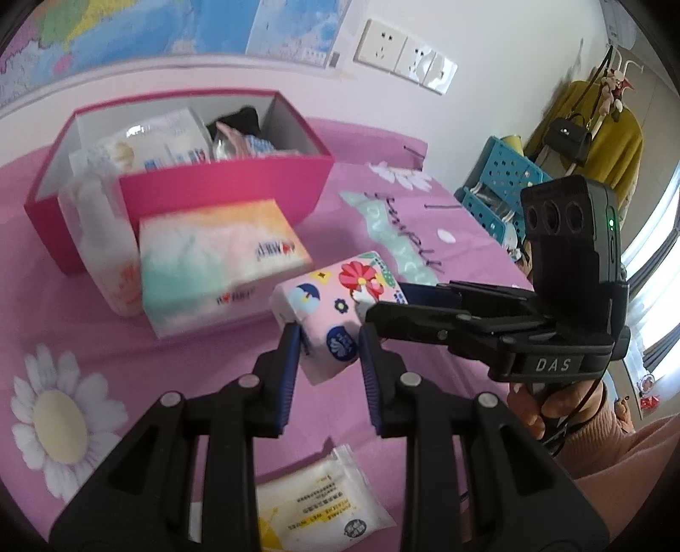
Not the pixel distance, the real one: how far is the spot at (x=355, y=171) from the spot at (x=350, y=327)? Report lengths in inches. Roughly is fine. Spell it out. Answer: Fourteen inches.
Say how far the spot at (x=204, y=114) is from the spot at (x=417, y=174). Report lengths in inches. Roughly is fine. Spell it out. Answer: Seventeen inches.
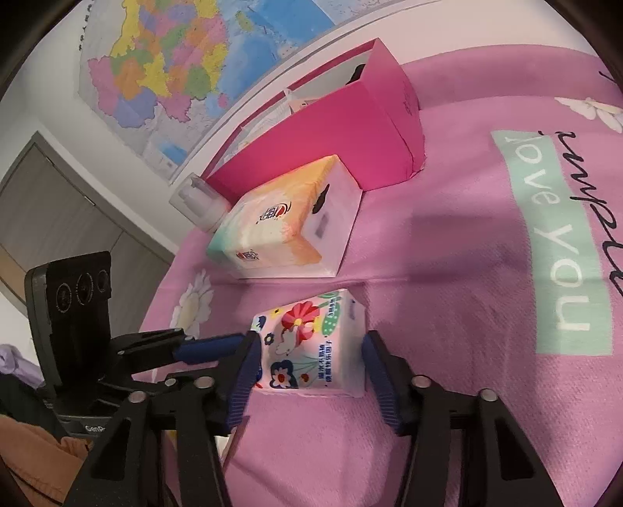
Not the pixel distance, the real one: how far is the spot at (x=376, y=458) from the spot at (x=463, y=104)? Report lengths in inches. Roughly is fine. Spell it out. Answer: Thirteen inches.
Say how far the spot at (x=486, y=389) is from the spot at (x=511, y=349). Report lengths in inches. Roughly is fine. Spell it out. Answer: One inch.
